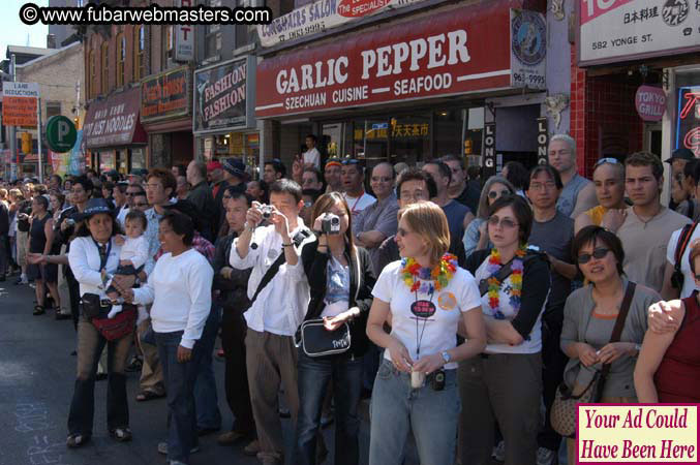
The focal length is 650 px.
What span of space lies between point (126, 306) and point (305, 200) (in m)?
2.42

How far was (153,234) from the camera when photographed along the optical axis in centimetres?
676

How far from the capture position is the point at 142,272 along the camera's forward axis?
5230 mm

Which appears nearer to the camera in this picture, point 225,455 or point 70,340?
point 225,455

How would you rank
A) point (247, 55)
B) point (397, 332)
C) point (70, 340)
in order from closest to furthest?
point (397, 332)
point (70, 340)
point (247, 55)

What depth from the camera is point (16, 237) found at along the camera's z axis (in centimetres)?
1430

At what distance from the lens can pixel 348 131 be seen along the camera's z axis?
13273 millimetres

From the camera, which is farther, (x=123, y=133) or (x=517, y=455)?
(x=123, y=133)

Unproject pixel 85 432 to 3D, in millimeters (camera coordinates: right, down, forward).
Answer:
(-1998, 1511, 4941)

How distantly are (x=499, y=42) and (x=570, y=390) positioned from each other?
586 centimetres

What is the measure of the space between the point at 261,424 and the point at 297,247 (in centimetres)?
123

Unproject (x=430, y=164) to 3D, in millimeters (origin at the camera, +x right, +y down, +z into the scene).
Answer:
(628, -527, 5098)

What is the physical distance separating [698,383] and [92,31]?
28129mm

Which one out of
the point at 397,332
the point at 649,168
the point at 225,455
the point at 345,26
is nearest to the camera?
the point at 397,332

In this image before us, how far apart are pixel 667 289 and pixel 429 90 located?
6.20 metres

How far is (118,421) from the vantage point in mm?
5102

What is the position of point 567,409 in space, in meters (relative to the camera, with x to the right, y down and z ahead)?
(1.15, 0.94, 3.47)

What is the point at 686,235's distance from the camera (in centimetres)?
372

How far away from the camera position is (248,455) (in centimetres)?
485

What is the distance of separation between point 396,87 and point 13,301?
7.45m

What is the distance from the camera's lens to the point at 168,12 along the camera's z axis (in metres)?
16.1

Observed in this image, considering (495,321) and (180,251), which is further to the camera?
(180,251)

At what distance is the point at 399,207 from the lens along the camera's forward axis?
5227mm
